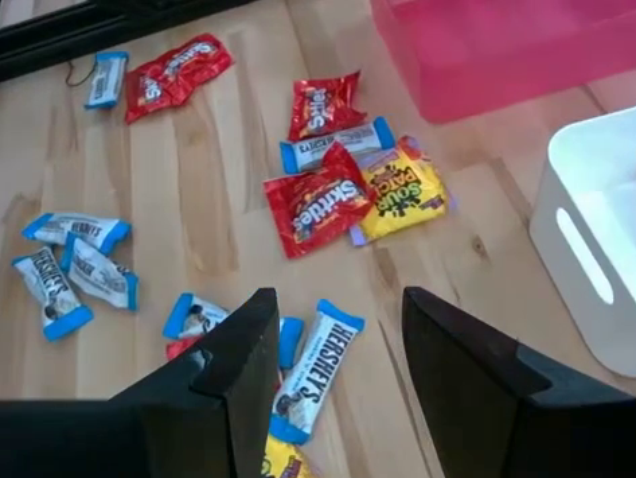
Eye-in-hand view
Tell me how far into the scene the blue bar at 319,364 sits, measured from the camera.
(a) 42.4 cm
(b) 17.6 cm
(c) 27.3 cm
(d) 11.3 cm
c
Tell me how far into the scene the spot at pixel 492,403 sits, measured from the camera.
(a) 58.7 cm
(b) 13.8 cm
(c) 6.7 cm
(d) 28.5 cm
c
Tell me how far into the scene the spot at pixel 428,18 sits, measured from the camera.
(a) 169.5 cm
(b) 85.3 cm
(c) 43.0 cm
c
